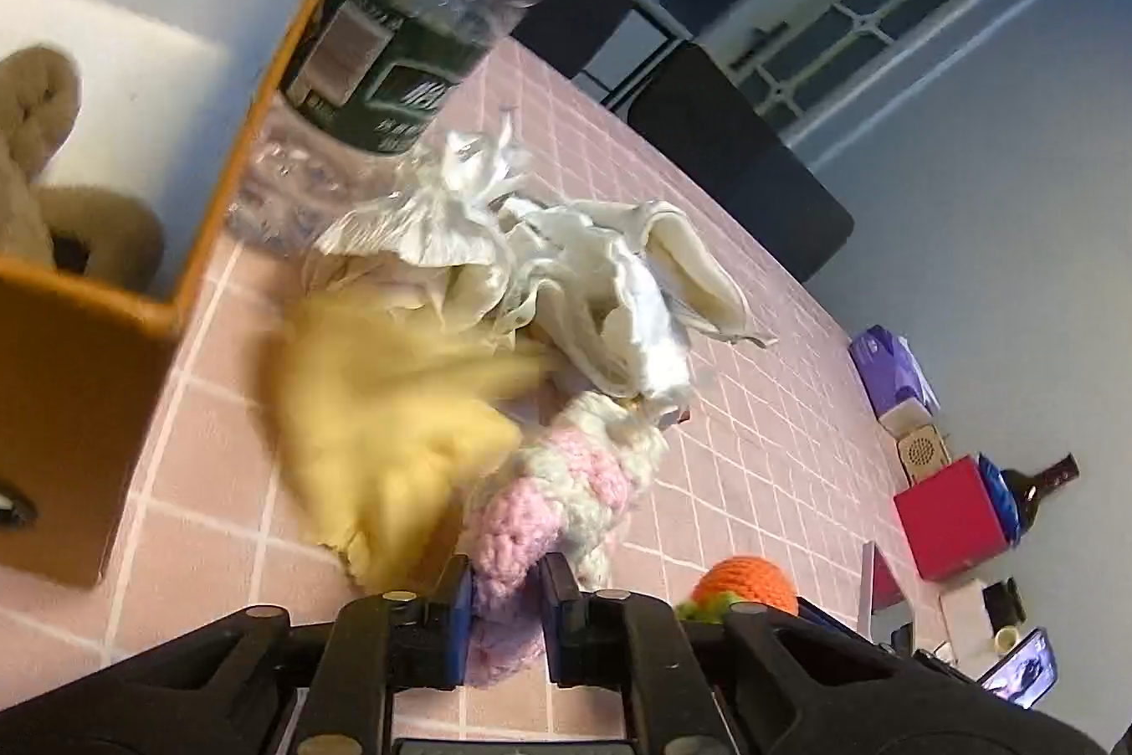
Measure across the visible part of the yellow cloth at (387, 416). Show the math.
Real size: about 8.1 cm
Endpoints: (335, 550), (427, 317)
Apparent size = sqrt((427 - 335)^2 + (550 - 317)^2) = 251 px
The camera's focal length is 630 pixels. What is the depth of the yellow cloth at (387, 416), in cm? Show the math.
Distance from the camera = focal length * real size / apparent size = 630 * 8.1 / 251 = 20.3 cm
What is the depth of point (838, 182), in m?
1.139
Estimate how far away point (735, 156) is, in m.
0.793
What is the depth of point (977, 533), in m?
0.585
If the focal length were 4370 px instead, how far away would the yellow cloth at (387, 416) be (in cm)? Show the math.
Distance from the camera = focal length * real size / apparent size = 4370 * 8.1 / 251 = 141.0 cm
